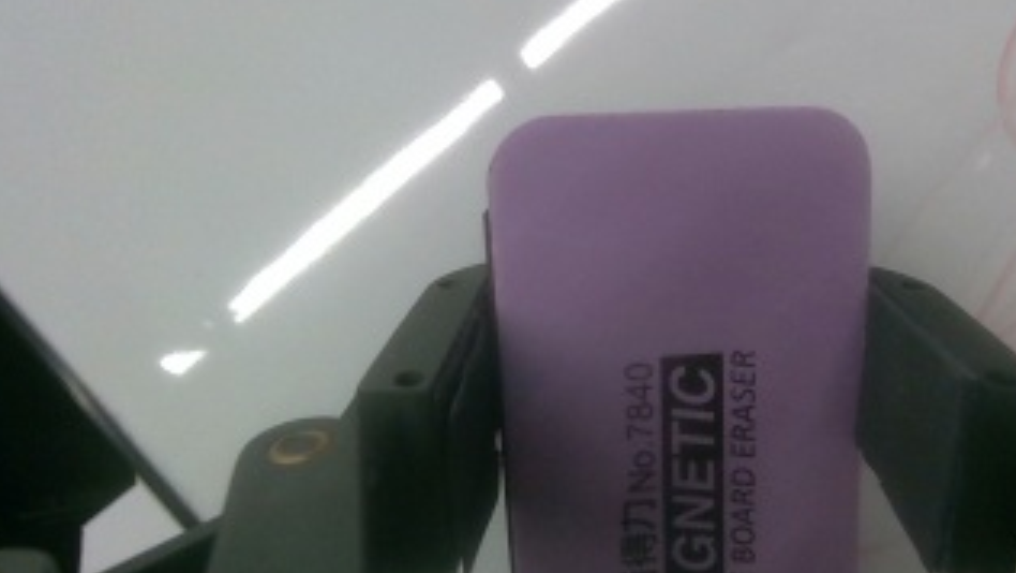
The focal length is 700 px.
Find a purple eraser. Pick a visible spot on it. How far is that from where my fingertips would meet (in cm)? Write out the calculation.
Where the fingertips would meet: at (667, 320), depth ~ 11.4 cm
Purple eraser: at (680, 217), depth ~ 8.6 cm
Ahead = object depth - fingertip depth = 8.6 - 11.4 = -2.8 cm
Right of the fingertips ~ -0.1 cm
Down from the fingertips ~ -1.4 cm
Total distance = sqrt(ahead**2 + right**2 + down**2) = sqrt((-2.8)**2 + (-0.1)**2 + (-1.4)**2) = 3.1 cm
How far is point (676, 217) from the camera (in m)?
0.086
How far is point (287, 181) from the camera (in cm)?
12.4
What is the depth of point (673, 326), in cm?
8.6
